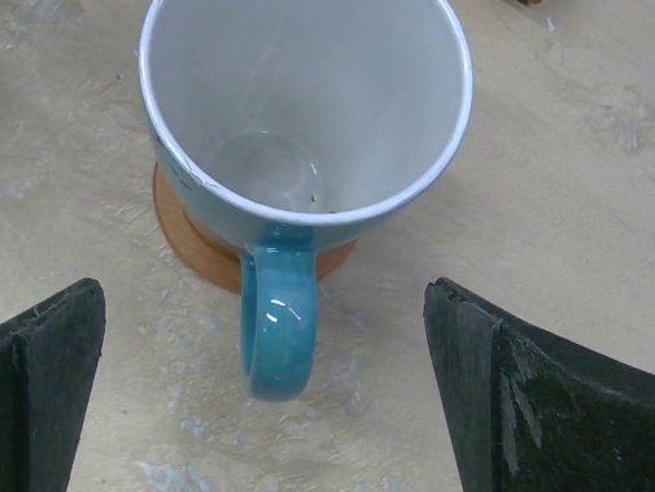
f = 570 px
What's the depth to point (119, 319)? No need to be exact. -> about 213 millimeters
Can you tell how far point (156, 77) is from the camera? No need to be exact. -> about 130 millimeters
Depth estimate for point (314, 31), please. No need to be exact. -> about 171 millimeters
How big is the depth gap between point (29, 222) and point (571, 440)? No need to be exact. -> about 130 millimeters
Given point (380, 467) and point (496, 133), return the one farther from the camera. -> point (496, 133)
